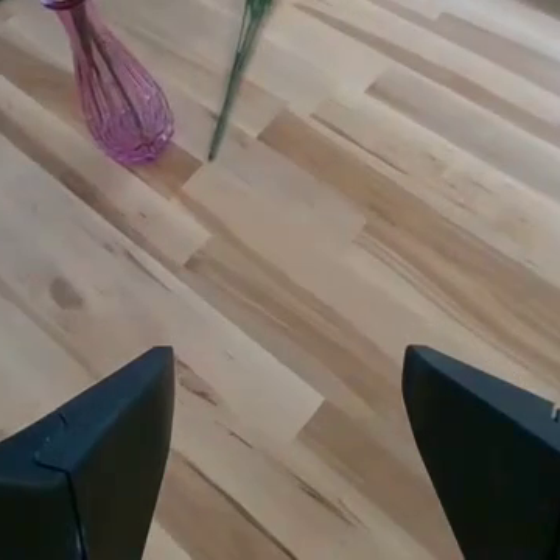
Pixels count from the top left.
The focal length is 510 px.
Q: Give the straight-line distance between the pink vase at (115,101) and the tool tip.
[1] 32.5 cm
[2] 68.5 cm
[3] 22.4 cm
[4] 47.2 cm
A: [1] 32.5 cm
